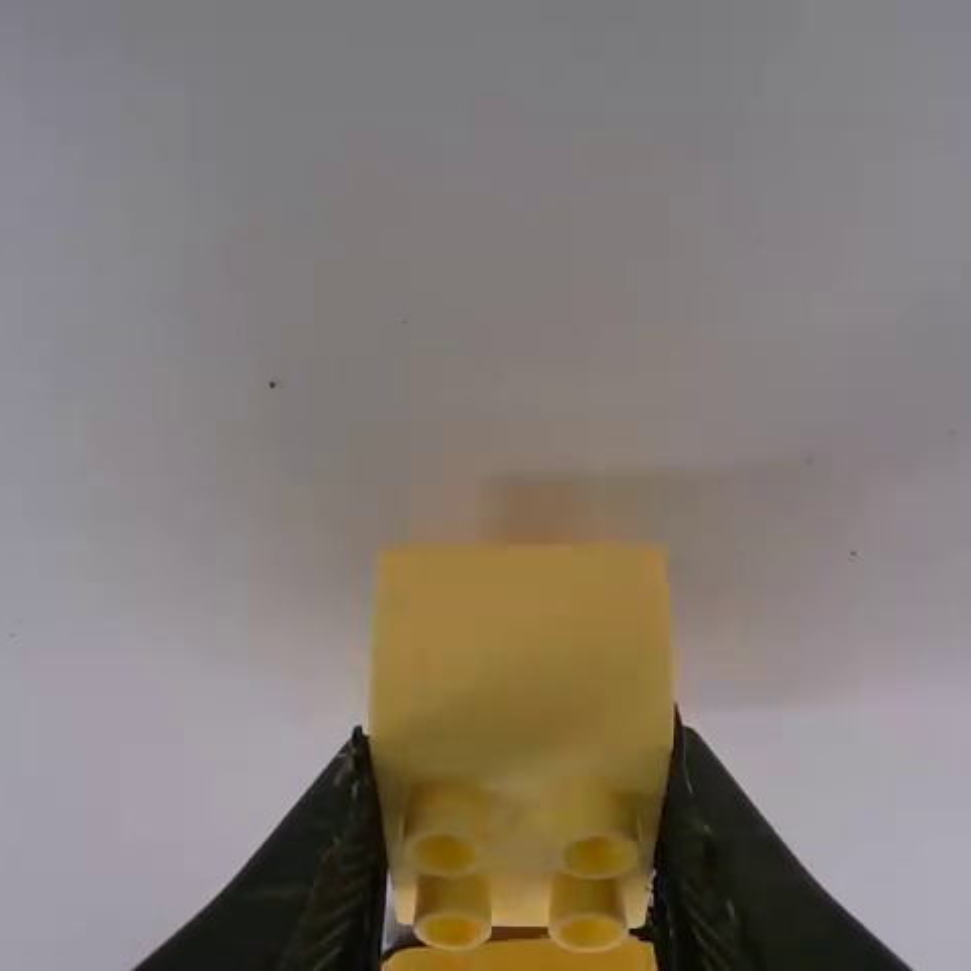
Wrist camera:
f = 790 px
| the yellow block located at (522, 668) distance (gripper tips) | 0.7 inches. |
